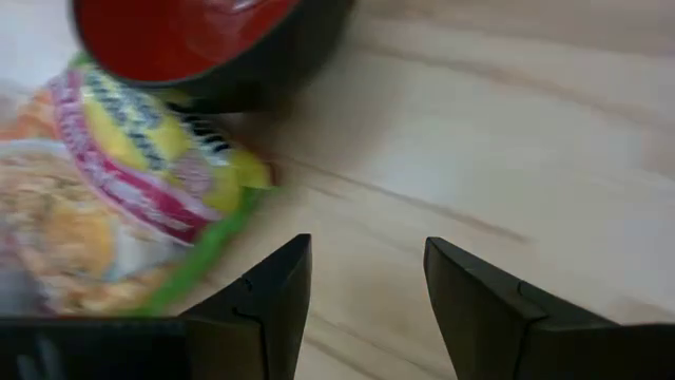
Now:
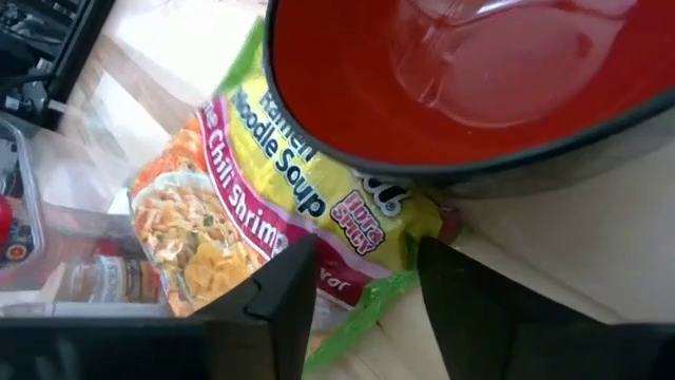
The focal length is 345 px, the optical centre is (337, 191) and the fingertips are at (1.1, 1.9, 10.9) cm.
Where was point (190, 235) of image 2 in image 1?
[41, 198]
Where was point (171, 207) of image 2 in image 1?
[17, 172]
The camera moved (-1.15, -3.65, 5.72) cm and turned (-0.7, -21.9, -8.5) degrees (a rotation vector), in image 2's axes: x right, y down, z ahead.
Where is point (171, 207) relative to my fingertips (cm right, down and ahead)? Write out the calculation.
Same point in image 1: (17, 172)
Lens distortion: small
Corrected for the turn = (17, 172) rotated by (0.7, 21.9, 8.5) degrees = (209, 144)
Shift in y = 144 - 207 = -63 px
Pixels from centre = 144 - 191 = -47 px
Depth = (focal length * move down - pixels from centre * move ahead) / shift = (345 * (-3.65) - (-47) * 5.72) / (-63) = (-1259.25 - (-268.84)) / (-63) = -990.41 / (-63) = 15.7 cm
Right of the camera = (x - centre x) * depth / focal length = (171 - 337) * 15.7 / 345 = -7.6 cm
Down from the camera = (y - centre y) * depth / focal length = (207 - 191) * 15.7 / 345 = 0.7 cm
From the fingertips = (right, down, depth) - fingertips = (-7.6, 0.7, 15.7) - (1.1, 1.9, 10.9) = (-8.7, -1.2, 4.8) cm
If I closed now, would that point be between the fingertips? no
